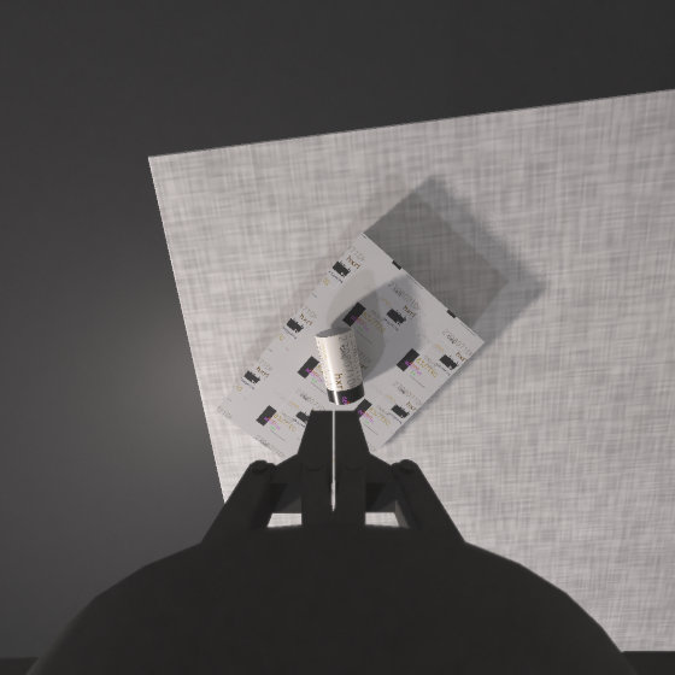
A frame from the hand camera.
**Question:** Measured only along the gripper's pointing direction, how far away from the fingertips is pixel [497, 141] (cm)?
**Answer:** 18.3 centimetres

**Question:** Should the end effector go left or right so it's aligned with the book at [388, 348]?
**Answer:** right

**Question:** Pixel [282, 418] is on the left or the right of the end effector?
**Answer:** left

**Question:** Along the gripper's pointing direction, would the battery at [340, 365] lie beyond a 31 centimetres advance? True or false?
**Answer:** false

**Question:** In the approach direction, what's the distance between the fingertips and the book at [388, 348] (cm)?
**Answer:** 15.6 centimetres

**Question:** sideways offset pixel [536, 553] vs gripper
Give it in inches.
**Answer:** right 9.7 inches

